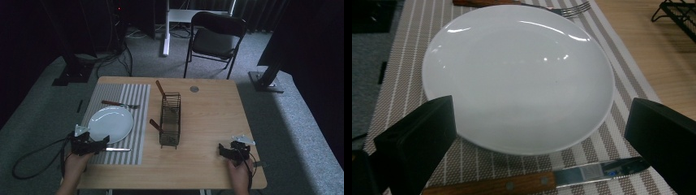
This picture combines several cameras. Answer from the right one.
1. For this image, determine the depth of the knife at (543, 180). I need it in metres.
Approx. 0.138 m.
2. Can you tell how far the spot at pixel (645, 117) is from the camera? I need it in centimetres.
Approx. 7.7 cm.
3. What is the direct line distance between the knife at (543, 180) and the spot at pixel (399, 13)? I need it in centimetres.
Approx. 136.8 cm.
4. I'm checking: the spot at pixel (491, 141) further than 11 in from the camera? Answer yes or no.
No.
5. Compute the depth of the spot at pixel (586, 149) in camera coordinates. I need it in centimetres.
Approx. 16.6 cm.
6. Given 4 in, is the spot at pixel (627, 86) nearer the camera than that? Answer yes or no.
No.
